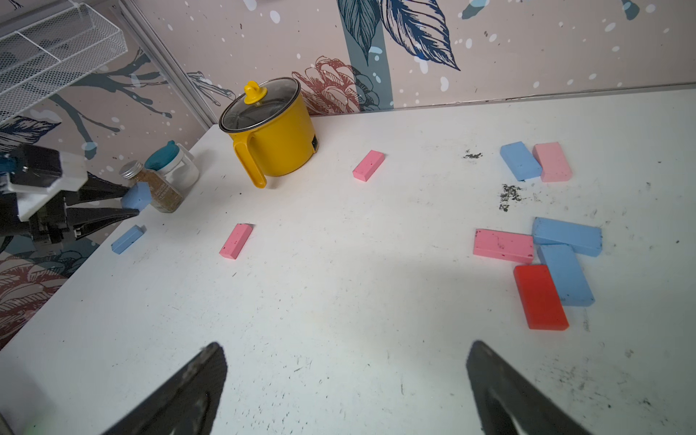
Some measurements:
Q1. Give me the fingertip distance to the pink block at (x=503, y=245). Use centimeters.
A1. approximately 27.3 centimetres

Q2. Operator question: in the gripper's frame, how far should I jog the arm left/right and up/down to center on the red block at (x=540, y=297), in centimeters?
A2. right by 19.9 centimetres and down by 9.6 centimetres

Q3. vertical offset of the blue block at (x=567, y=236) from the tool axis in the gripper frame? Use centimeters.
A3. down by 5.7 centimetres

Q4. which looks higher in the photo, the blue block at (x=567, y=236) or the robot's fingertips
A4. the blue block at (x=567, y=236)

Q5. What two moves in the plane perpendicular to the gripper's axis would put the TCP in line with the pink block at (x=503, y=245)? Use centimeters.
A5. right by 18.7 centimetres and down by 7.3 centimetres

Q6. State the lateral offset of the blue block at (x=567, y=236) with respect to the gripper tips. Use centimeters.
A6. right by 25.0 centimetres

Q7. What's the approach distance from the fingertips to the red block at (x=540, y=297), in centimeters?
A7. approximately 13.0 centimetres

